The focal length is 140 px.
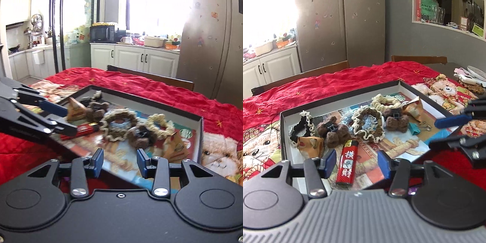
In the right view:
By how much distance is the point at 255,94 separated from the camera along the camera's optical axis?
0.446 m

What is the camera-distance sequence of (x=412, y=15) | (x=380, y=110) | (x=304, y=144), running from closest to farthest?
(x=304, y=144) → (x=380, y=110) → (x=412, y=15)

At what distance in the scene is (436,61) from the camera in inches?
31.25

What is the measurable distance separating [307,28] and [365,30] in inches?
22.88

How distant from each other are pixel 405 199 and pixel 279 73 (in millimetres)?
1717

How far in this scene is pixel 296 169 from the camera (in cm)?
8.7

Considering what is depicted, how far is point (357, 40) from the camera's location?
3.995 feet

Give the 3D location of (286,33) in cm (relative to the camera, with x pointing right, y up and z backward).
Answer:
(-93.0, 106.2, -122.3)

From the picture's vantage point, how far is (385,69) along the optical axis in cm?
53.4

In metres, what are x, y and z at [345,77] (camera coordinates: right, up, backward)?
(-0.065, 0.153, -0.468)

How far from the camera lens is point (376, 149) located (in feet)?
0.770

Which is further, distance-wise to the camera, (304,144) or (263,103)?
(263,103)

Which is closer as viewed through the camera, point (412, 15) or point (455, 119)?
point (455, 119)

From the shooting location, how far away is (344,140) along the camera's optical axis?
0.772 feet

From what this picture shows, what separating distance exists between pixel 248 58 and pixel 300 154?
5.559ft

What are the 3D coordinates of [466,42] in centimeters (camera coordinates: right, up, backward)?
(74.5, 56.3, -67.9)

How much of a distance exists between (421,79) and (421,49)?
2.796ft

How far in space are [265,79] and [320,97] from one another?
1.424m

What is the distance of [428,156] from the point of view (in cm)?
20.2

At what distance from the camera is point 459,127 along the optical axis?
222mm

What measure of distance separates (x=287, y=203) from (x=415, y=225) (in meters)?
0.055

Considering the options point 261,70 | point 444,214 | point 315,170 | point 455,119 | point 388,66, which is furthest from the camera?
point 261,70

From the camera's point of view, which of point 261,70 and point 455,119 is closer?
point 455,119
